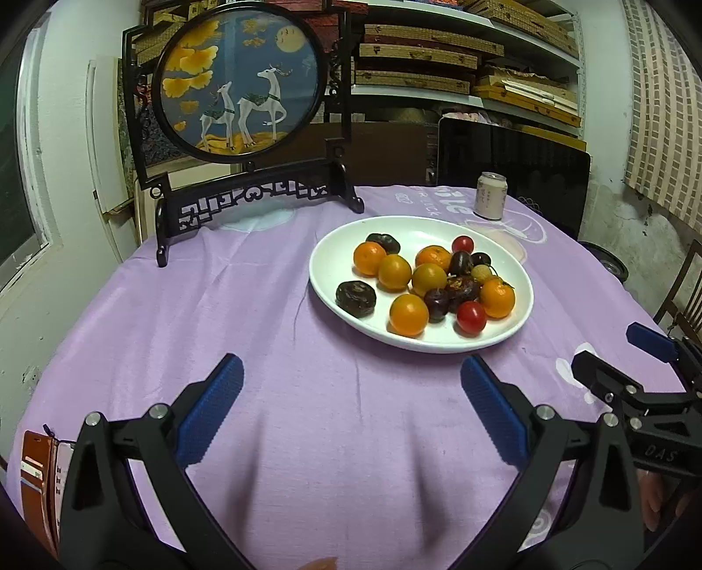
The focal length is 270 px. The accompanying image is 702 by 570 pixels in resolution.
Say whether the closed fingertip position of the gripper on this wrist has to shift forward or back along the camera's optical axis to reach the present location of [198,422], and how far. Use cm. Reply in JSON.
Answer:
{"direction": "back", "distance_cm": 6.2}

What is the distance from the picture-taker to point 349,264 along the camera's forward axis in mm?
331

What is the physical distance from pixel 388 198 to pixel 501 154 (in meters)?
0.824

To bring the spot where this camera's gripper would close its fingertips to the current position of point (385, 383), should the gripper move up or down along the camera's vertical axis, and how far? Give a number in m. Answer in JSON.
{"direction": "down", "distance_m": 0.050}

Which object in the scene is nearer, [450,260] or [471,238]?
[450,260]

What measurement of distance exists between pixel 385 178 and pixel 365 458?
45.09 inches

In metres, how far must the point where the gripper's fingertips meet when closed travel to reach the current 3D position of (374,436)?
0.087

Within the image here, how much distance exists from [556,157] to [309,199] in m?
1.267

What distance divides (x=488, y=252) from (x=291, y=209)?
37.8 cm

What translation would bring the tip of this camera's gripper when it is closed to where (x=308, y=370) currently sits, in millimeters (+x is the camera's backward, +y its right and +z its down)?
(-84, -35, 42)

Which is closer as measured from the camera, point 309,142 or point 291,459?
point 291,459

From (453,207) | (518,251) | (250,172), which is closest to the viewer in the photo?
(518,251)

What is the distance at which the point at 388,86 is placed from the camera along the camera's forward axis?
37.33 inches

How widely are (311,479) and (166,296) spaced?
0.948 ft

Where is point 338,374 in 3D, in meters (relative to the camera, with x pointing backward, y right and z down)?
(-0.212, -0.011, 0.079)

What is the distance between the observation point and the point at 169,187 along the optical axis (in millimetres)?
372

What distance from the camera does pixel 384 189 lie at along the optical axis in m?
0.622

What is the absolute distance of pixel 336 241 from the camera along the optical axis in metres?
0.341

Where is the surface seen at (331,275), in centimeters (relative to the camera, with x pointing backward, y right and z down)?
(-30.0, -2.2, -0.4)

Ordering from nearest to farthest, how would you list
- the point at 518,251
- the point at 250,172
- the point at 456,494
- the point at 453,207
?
1. the point at 456,494
2. the point at 518,251
3. the point at 250,172
4. the point at 453,207

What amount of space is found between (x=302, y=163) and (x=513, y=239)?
0.413m

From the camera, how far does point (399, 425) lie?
17.3 centimetres

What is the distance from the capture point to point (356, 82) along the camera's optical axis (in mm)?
930

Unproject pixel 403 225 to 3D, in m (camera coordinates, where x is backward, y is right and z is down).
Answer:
(-0.390, 0.078, -0.078)

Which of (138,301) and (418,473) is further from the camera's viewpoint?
(138,301)

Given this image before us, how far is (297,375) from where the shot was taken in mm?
210

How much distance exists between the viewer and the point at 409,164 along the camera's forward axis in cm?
110.6
